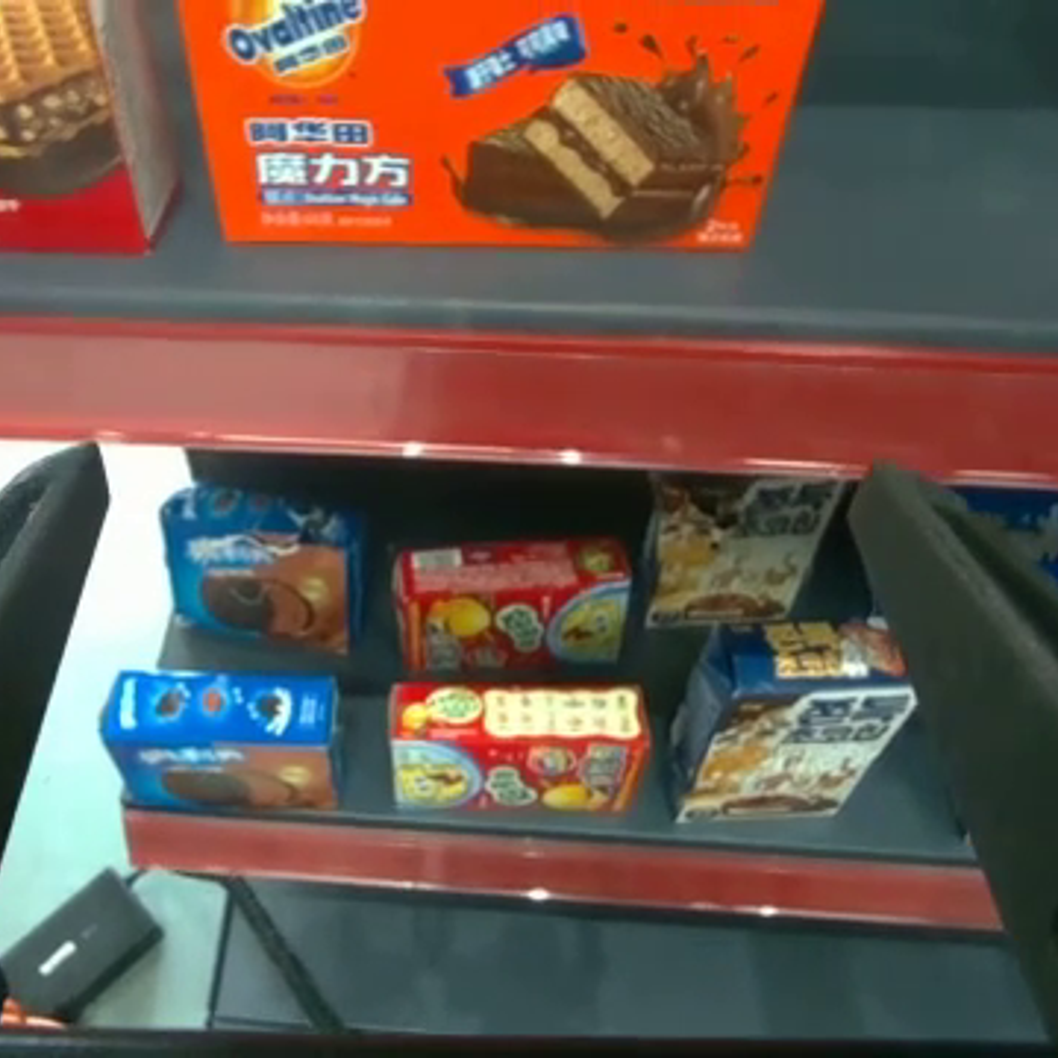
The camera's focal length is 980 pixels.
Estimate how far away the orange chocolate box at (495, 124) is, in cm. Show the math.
Real span ~ 16.6 cm
Opposite edges: (204, 124), (786, 124)
Apparent span = 786 - 204 = 582 px
Depth = focal length * real span / apparent span = 980 * 16.6 / 582 = 28.0 cm
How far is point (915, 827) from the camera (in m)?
0.58
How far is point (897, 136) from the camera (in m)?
0.36
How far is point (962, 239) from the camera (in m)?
0.32
